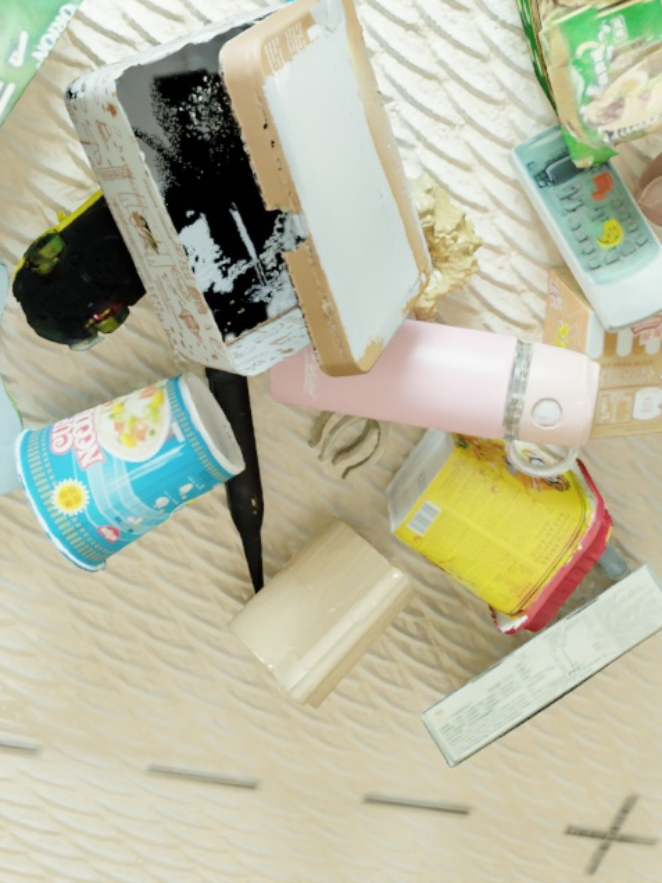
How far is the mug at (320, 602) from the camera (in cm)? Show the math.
Edge pixels: (377, 549), (268, 671)
Actual size parallel to the image plane: about 10.9 cm
Size in the image = sqrt((377 - 268)^2 + (671 - 549)^2) = 164 px
Focal length: about 1270 px
Depth = focal length * actual size / size in the image = 1270 * 10.9 / 164 = 84.4 cm
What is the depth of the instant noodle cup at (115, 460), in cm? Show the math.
Edge pixels: (34, 514), (217, 405)
Actual size parallel to the image plane: about 13.0 cm
Size in the image = sqrt((217 - 34)^2 + (514 - 405)^2) = 213 px
Depth = focal length * actual size / size in the image = 1270 * 13.0 / 213 = 77.5 cm
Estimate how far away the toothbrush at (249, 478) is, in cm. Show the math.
Edge pixels: (225, 371), (262, 588)
Actual size parallel to the image plane: about 14.8 cm
Size in the image = sqrt((262 - 225)^2 + (588 - 371)^2) = 220 px
Depth = focal length * actual size / size in the image = 1270 * 14.8 / 220 = 85.4 cm
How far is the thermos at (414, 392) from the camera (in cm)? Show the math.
Edge pixels: (277, 365), (594, 419)
Actual size parallel to the image plane: about 20.1 cm
Size in the image = sqrt((594 - 277)^2 + (419 - 365)^2) = 322 px
Depth = focal length * actual size / size in the image = 1270 * 20.1 / 322 = 79.3 cm
